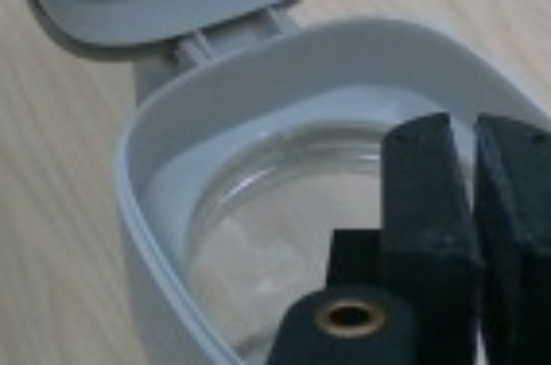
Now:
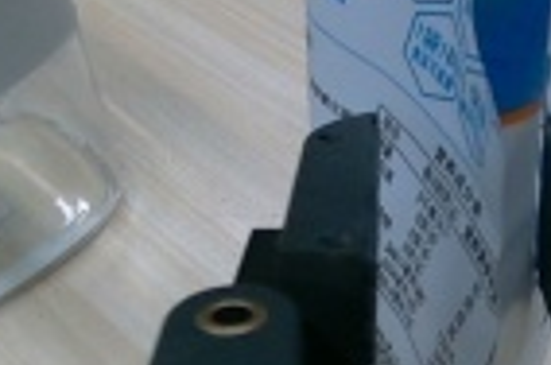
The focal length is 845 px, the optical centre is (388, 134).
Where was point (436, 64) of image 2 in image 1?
out of view
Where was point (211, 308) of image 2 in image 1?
on the gripper
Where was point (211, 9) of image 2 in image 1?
out of view
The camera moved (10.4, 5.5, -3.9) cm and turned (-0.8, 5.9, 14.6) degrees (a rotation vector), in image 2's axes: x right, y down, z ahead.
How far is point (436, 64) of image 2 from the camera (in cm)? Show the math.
In image 1: out of view, so can't triangulate
Estimated depth ≈ 9.7 cm
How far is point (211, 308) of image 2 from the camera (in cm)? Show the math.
In image 1: it moves with the camera, so can't triangulate
Estimated depth ≈ 7.2 cm
